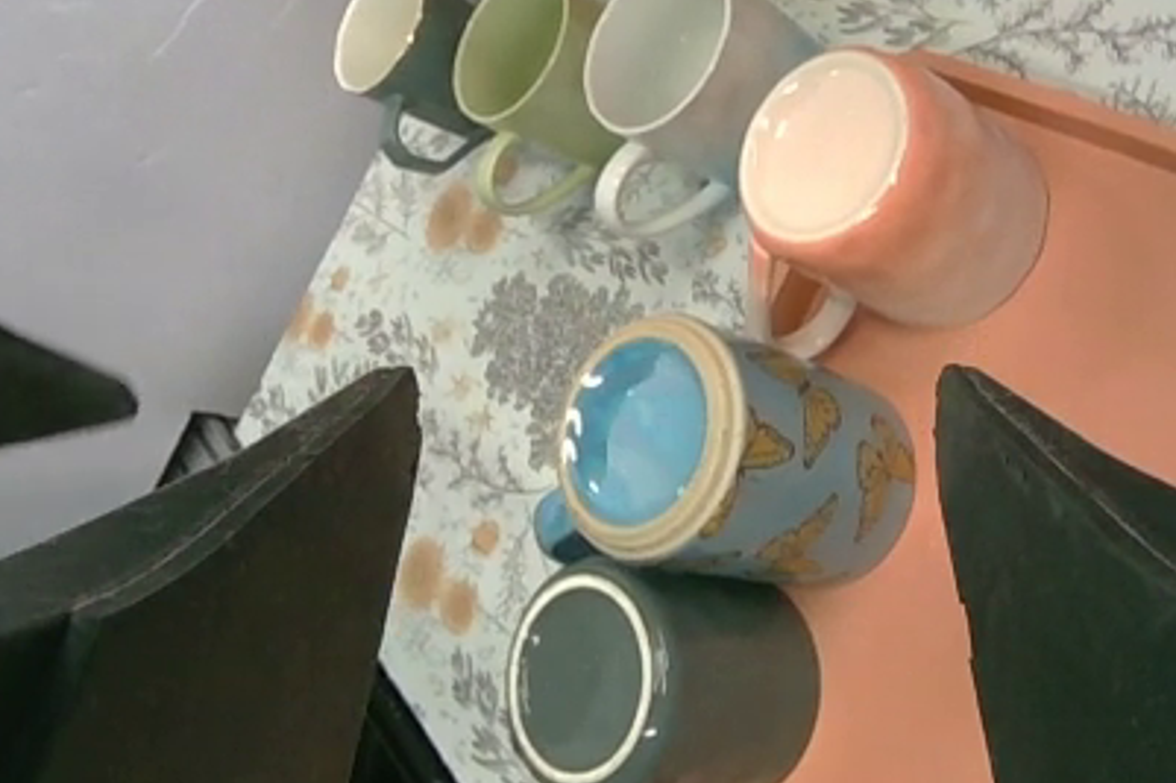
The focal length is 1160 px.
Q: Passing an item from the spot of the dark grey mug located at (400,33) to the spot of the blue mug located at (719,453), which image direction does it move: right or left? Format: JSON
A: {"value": "right"}
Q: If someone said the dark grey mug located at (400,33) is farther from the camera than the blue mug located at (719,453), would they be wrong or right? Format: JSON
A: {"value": "right"}
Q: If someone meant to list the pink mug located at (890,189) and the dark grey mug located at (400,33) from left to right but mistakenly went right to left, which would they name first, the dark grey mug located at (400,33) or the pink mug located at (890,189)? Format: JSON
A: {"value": "the pink mug"}
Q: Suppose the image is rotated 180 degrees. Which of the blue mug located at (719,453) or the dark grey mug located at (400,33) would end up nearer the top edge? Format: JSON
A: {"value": "the blue mug"}
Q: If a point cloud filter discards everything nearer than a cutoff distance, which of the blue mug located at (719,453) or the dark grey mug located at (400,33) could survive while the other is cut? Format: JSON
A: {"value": "the dark grey mug"}
